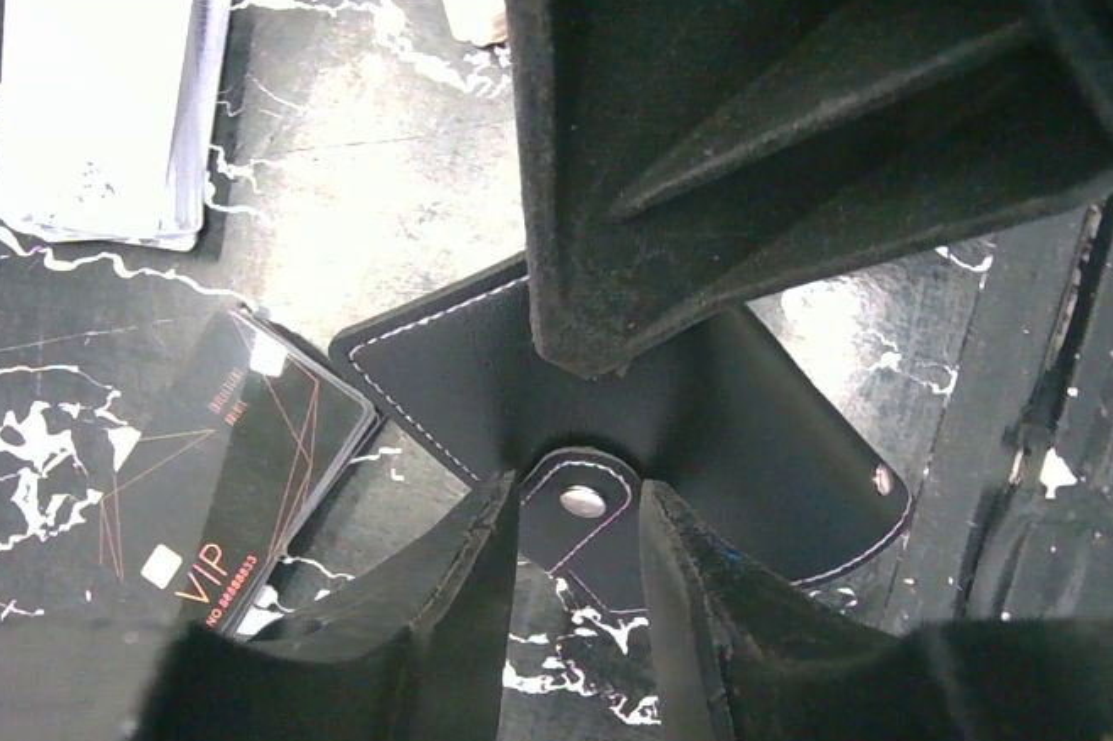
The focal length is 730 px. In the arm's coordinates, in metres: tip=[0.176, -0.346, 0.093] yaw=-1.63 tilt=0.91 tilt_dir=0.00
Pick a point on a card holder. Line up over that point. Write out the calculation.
Card holder: at (745, 435)
Where the gripper would land: (573, 494)
Offset right in the picture ≈ 0.032 m
Offset up in the picture ≈ 0.013 m
Picture right, in the arm's axes = (cos(yaw), sin(yaw)) = (cos(-1.63), sin(-1.63)) = (-0.059, -0.998)
Picture up, in the arm's axes = (-sin(yaw), cos(yaw)) = (0.998, -0.059)
Move = offset right * picture right + offset up * picture up = 0.032 * (-0.059, -0.998) + 0.013 * (0.998, -0.059) = (0.011, -0.033) m
Goal = tip + move = (0.176, -0.346) + (0.011, -0.033) = (0.187, -0.379) m
Distance to move = sqrt(0.011^2 + (-0.033)^2) = 0.035 m
Lined up before moving (within 0.02 m)? 0.035 >= 0.02, so no
